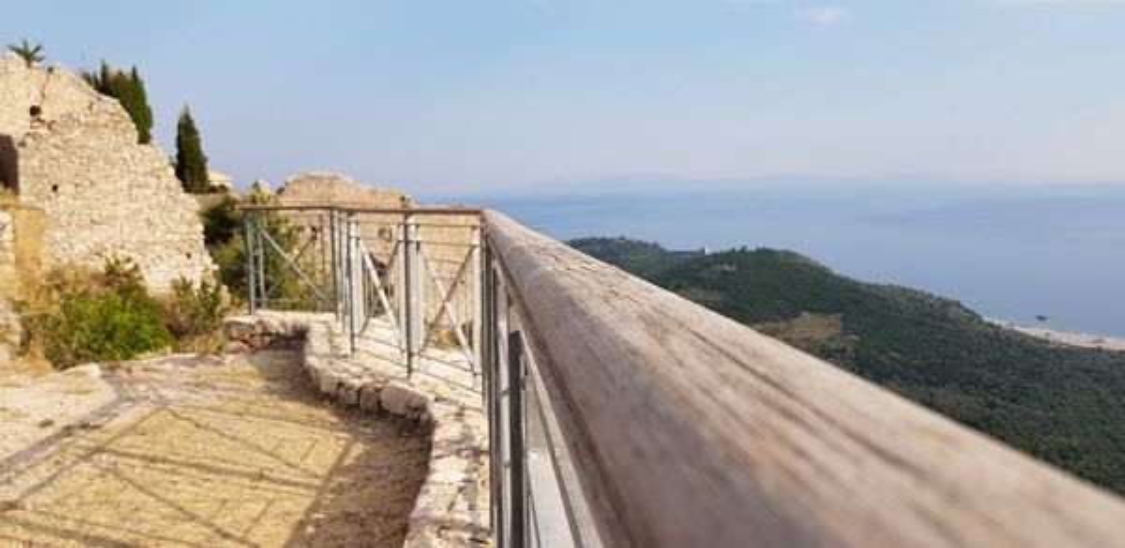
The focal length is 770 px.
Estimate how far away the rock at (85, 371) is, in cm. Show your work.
Opposite edges: (63, 371), (102, 371)
True size ≈ 28.8 cm
Size in the image = 102 − 63 = 39 px
Depth = focal length × true size / size in the image = 770 × 28.8 / 39 = 568.6 cm
